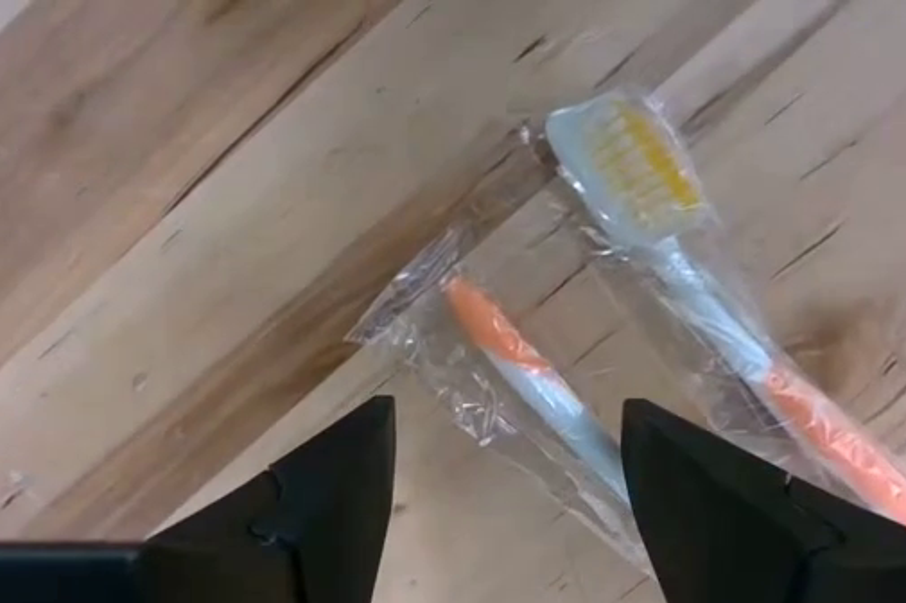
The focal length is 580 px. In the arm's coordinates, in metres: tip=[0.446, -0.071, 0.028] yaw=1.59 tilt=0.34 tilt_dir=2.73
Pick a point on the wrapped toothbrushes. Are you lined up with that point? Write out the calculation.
Wrapped toothbrushes: at (530, 388)
Spot straight below the gripper: (487, 412)
Offset right in the image ≈ 0.008 m
Offset up in the image ≈ 0.006 m
Image right, in the arm's axes = (cos(yaw), sin(yaw)) = (cos(1.59), sin(1.59)) = (-0.019, 1.000)
Image up, in the arm's axes = (-sin(yaw), cos(yaw)) = (-1.000, -0.019)
Move = offset right × image right + offset up × image up = 0.008 × (-0.019, 1.000) + 0.006 × (-1.000, -0.019) = (-0.006, 0.008) m
Goal = tip + move = (0.446, -0.071) + (-0.006, 0.008) = (0.440, -0.063) m
Distance to move = √((-0.006)² + 0.008²) = 0.010 m
Lined up (within 0.02 m)? 0.010 < 0.02, so yes
